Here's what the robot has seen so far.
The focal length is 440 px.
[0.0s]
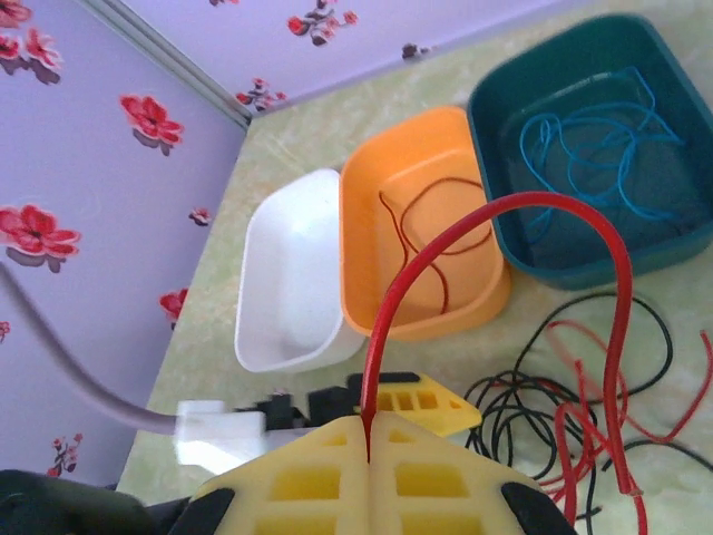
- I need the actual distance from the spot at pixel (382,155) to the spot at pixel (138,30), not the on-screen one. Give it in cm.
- approx. 52.5 cm
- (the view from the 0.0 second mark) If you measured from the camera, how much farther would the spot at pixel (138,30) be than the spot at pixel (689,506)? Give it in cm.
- approx. 44.6 cm
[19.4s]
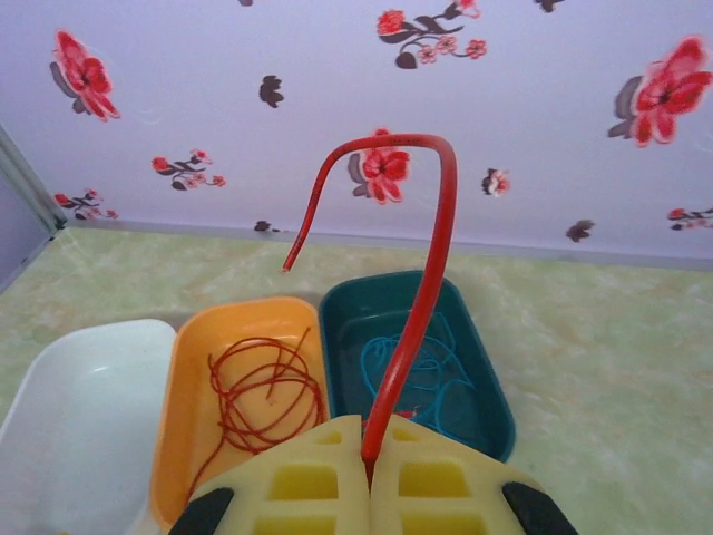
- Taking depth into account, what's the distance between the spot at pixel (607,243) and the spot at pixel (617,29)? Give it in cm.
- approx. 29.4 cm
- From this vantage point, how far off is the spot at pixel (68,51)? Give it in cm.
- approx. 55.9 cm
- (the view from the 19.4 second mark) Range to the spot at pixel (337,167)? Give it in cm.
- approx. 61.4 cm
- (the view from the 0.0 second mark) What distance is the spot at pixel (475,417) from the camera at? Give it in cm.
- approx. 22.1 cm
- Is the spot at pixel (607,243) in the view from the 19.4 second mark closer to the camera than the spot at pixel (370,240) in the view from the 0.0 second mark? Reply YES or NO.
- NO
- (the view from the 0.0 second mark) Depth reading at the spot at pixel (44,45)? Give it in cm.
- approx. 64.3 cm
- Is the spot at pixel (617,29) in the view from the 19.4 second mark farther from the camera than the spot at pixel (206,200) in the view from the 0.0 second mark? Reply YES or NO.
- NO
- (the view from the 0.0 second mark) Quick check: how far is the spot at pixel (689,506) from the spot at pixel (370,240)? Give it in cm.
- approx. 35.7 cm
